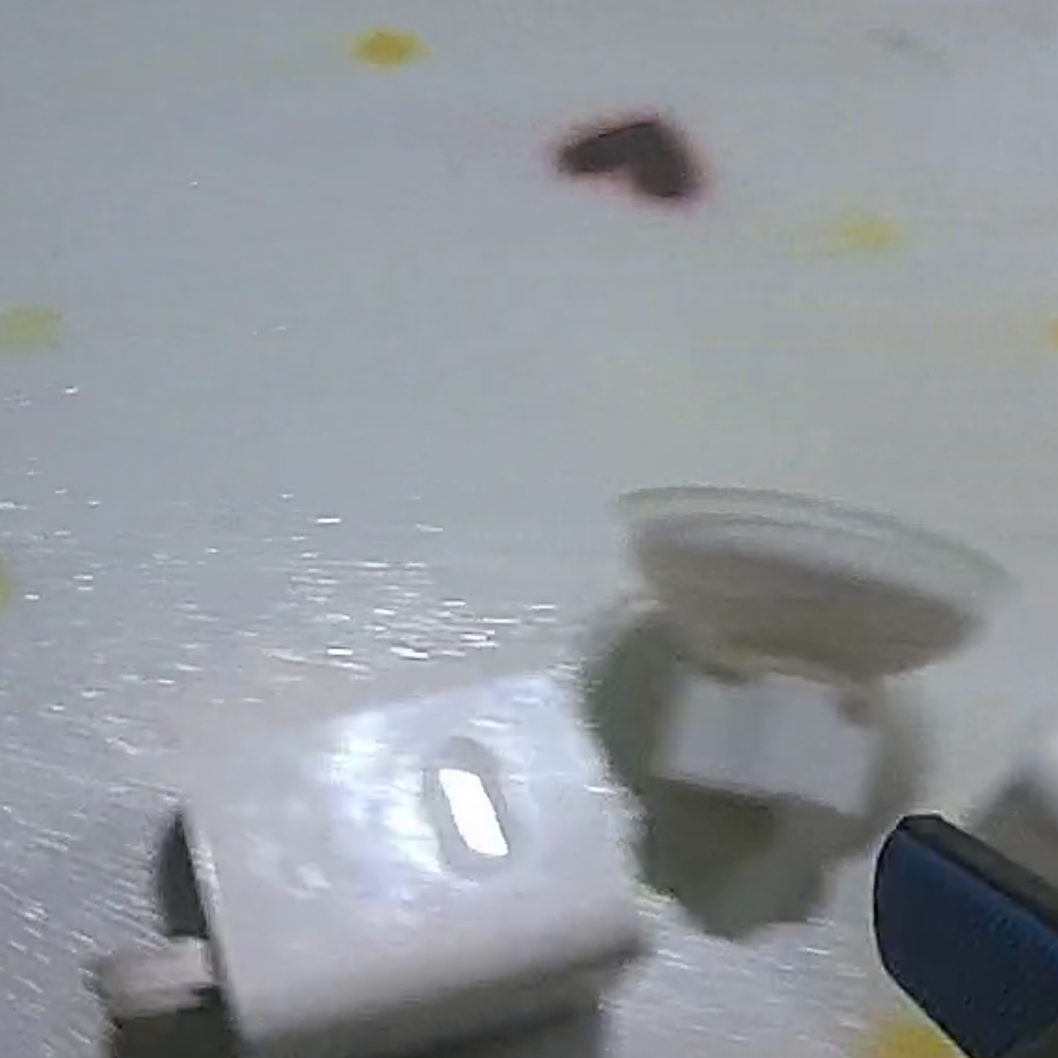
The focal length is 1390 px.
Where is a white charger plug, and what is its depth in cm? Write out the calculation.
Pixel: (415, 872)
Edges: (314, 729), (395, 1053)
Apparent size = √((395 − 314)² + (1053 − 729)²) = 334 px
Physical size ≈ 4.1 cm
Distance = focal length × physical size ÷ apparent size = 1390 × 4.1 ÷ 334 = 17.1 cm
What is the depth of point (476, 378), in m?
0.242
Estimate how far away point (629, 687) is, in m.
0.209
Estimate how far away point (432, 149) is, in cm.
27.7
